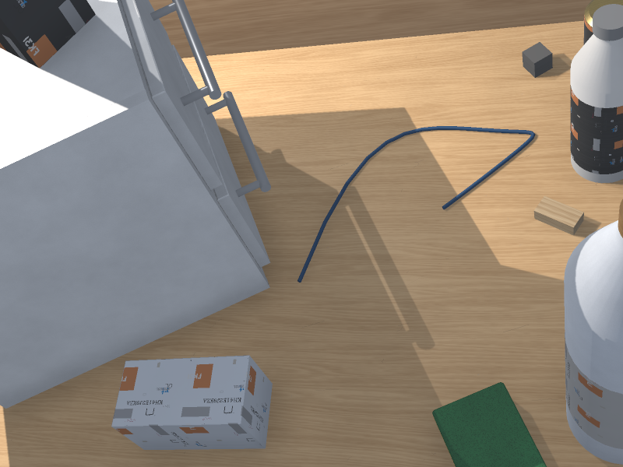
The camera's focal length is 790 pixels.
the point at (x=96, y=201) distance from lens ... 66 centimeters
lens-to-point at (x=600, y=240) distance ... 46 centimeters
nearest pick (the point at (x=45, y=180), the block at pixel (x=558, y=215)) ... The point at (x=45, y=180)
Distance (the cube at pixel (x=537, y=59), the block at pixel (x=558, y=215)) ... 20 centimeters
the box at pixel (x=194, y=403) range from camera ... 70 centimeters
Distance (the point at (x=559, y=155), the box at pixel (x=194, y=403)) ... 45 centimeters
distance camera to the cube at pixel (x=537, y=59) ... 87 centimeters
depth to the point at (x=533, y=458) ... 64 centimeters
